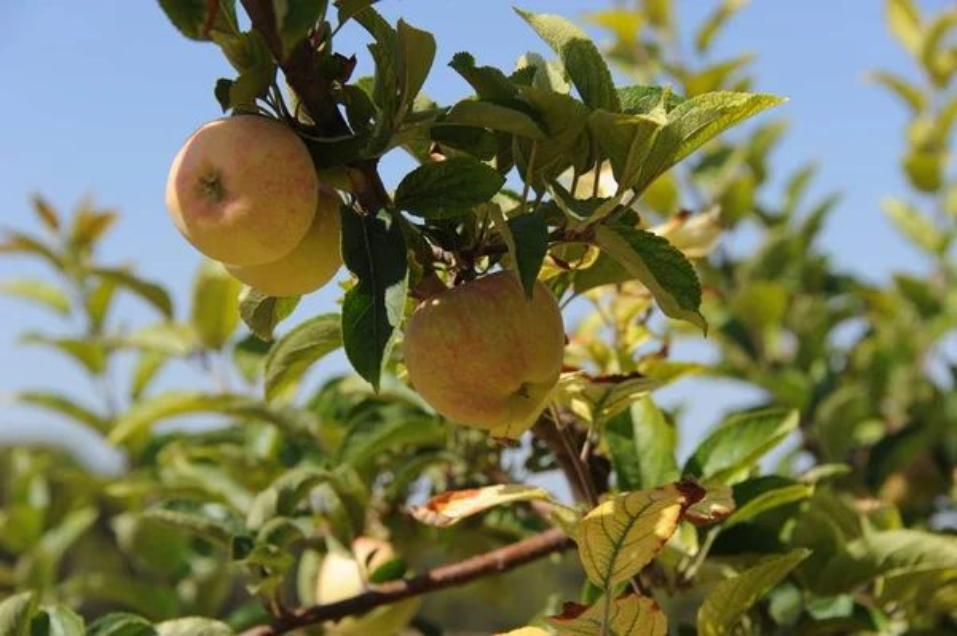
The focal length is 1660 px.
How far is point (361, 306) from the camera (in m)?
0.697
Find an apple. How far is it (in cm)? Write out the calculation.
Pixel: (487, 353)
Endpoints: (405, 362), (563, 343)
Apparent size = √((563 − 405)² + (362 − 343)²) = 159 px
Physical size ≈ 7.0 cm
Depth = focal length × physical size / apparent size = 1660 × 7.0 / 159 = 73.1 cm
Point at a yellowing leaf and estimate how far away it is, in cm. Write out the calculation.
Pixel: (472, 502)
Endpoints: (412, 515), (547, 491)
Apparent size = √((547 − 412)² + (515 − 491)²) = 137 px
Physical size ≈ 6.4 cm
Depth = focal length × physical size / apparent size = 1660 × 6.4 / 137 = 77.5 cm
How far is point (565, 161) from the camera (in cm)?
75.6
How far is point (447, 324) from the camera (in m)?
0.726
